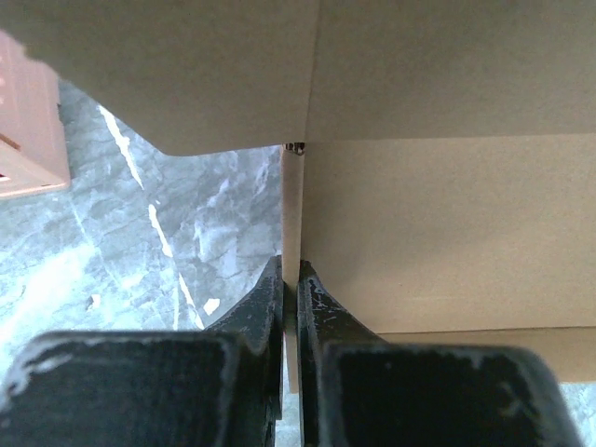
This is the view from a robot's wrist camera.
measured depth of point x=428, y=216 (meters) ... 0.155
est. distance point x=273, y=238 to point x=173, y=248 (meters) ... 0.054
farther of point x=478, y=276 and point x=383, y=160 ... point x=478, y=276
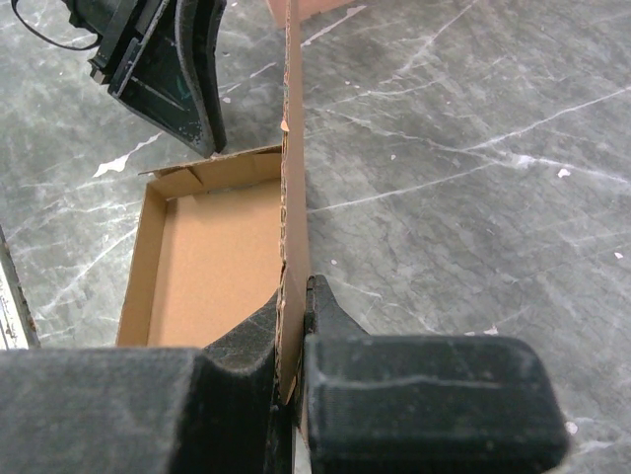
measured depth of point x=544, y=335 (meters) ... 0.283
est. distance point x=338, y=159 to point x=470, y=189 (meters) ... 0.117
farther of point x=498, y=434 and point x=338, y=159 ... point x=338, y=159
